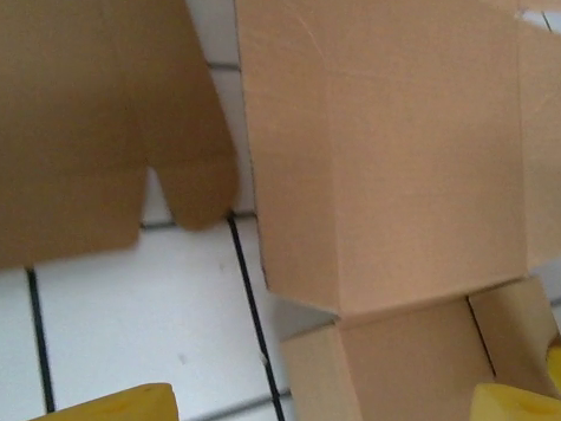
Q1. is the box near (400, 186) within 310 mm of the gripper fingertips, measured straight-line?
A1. Yes.

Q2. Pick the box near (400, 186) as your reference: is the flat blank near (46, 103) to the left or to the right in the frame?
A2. left

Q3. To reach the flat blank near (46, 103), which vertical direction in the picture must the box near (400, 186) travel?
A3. up

